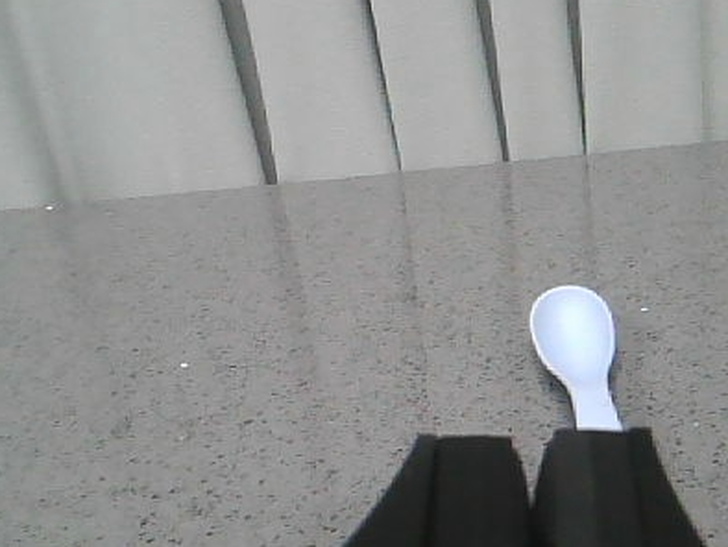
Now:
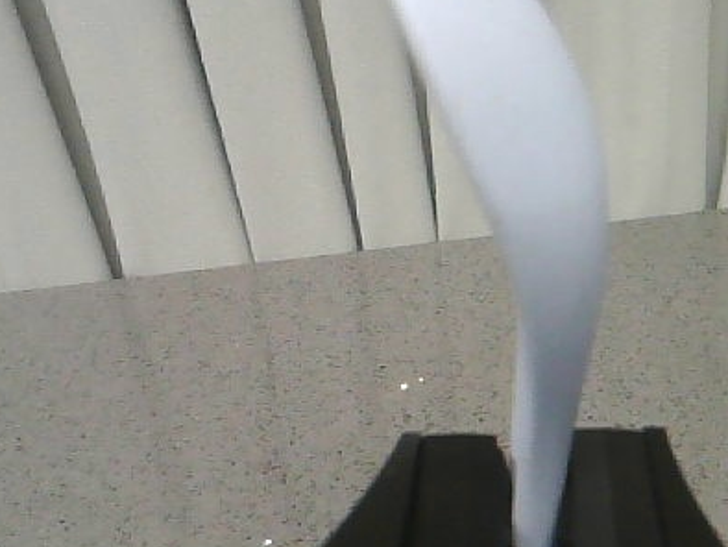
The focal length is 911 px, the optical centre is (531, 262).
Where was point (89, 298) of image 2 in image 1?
[242, 203]
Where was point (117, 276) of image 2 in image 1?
[270, 181]
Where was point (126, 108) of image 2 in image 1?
[287, 2]
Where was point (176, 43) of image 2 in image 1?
out of view
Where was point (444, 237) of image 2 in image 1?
[592, 148]
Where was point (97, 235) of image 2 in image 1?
[254, 140]
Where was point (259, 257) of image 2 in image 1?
[406, 165]
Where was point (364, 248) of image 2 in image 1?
[511, 158]
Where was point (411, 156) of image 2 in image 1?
[560, 56]
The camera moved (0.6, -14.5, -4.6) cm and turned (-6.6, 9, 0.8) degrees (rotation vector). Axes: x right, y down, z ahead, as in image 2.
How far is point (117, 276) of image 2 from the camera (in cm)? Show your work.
Same point in image 1: (270, 181)
Lens distortion: small
Corrected for the turn = (270, 181) rotated by (6.6, -9, -0.8) degrees = (98, 70)
Disparity in y = 70 − 276 = -206 px
Pixels from centre = 70 − 262 = -192 px
Depth = (focal length × move down − pixels from centre × move ahead) / disparity = (911 × (-14.5) − (-192) × (-4.6)) / (-206) = (-13209.5 − 883.2) / (-206) = -14092.7 / (-206) = 68.4 cm
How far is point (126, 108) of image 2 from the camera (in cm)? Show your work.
Same point in image 1: (287, 2)
Lens distortion: small
Corrected for the turn = (287, 2) rotated by (6.6, -9, -0.8) degrees = (106, -131)
Disparity in y = -131 − 108 = -239 px
Pixels from centre = -131 − 262 = -393 px
Depth = (focal length × move down − pixels from centre × move ahead) / disparity = (911 × (-14.5) − (-393) × (-4.6)) / (-239) = (-13209.5 − 1807.8) / (-239) = -15017.3 / (-239) = 62.8 cm
